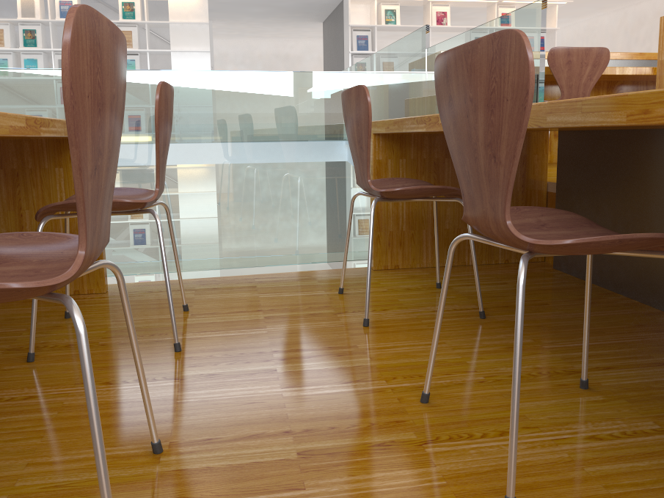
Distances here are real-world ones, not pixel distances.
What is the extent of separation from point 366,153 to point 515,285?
84 cm

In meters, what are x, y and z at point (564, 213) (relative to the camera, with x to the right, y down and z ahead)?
(0.46, -0.07, 1.29)

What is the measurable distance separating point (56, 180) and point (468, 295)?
58.4 inches

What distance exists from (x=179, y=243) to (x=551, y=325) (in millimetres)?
1409

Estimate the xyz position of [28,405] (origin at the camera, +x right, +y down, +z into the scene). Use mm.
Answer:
(-634, 329, 1376)

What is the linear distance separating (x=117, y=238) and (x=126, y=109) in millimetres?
482

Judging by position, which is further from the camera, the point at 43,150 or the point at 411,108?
the point at 411,108

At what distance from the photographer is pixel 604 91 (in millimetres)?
4505

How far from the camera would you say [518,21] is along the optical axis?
2952 millimetres

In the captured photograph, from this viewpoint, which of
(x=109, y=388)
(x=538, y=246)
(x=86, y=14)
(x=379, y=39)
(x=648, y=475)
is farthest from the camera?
(x=379, y=39)

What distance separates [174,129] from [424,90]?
1017 mm

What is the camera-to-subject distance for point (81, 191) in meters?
0.76

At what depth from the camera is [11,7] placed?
949cm

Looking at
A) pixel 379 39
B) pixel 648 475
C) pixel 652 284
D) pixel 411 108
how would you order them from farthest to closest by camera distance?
pixel 379 39
pixel 411 108
pixel 652 284
pixel 648 475

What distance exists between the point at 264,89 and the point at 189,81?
0.28 m

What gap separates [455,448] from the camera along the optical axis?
1152mm

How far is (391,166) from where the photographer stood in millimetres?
2620

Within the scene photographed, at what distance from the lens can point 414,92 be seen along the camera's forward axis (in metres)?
2.66

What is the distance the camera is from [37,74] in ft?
7.58

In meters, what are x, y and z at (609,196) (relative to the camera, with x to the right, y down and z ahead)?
(0.96, -0.18, 2.25)

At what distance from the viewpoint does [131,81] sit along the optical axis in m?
2.39

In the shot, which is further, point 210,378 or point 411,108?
point 411,108

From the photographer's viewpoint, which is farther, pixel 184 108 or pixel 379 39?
pixel 379 39
